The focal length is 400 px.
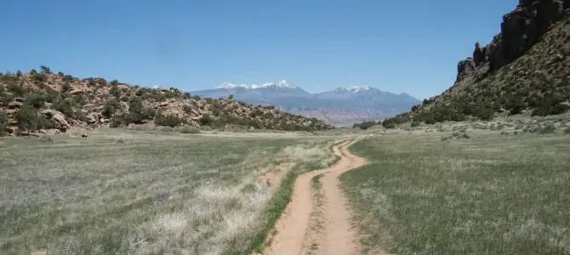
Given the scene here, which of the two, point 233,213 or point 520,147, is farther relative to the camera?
point 520,147

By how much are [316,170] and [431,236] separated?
18111mm

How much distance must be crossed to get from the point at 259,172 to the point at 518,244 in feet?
58.4

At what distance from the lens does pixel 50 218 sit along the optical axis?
50.7ft

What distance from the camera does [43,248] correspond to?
1214cm

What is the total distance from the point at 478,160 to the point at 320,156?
44.7 ft

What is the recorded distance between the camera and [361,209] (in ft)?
47.0

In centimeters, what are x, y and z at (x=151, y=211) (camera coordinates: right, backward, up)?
(-521, -1549, -326)

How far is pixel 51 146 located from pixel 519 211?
4703cm

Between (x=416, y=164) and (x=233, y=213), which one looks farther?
(x=416, y=164)

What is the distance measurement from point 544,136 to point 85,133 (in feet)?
190

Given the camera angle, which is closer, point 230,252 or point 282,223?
point 230,252

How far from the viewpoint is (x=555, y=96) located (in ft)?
221

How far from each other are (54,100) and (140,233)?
6876 centimetres

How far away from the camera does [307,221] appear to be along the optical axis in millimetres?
13875

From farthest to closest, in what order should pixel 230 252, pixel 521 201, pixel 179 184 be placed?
pixel 179 184 > pixel 521 201 > pixel 230 252

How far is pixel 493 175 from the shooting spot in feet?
60.6

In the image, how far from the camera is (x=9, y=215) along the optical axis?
1620cm

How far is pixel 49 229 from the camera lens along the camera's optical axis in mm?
13898

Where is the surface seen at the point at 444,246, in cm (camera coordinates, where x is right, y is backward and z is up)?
(382, -954, -284)

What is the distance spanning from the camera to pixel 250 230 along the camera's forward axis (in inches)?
472

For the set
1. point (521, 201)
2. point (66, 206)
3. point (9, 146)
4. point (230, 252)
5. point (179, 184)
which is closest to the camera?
point (230, 252)

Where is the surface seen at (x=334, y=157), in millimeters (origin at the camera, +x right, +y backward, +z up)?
(4400, -35250, -2670)
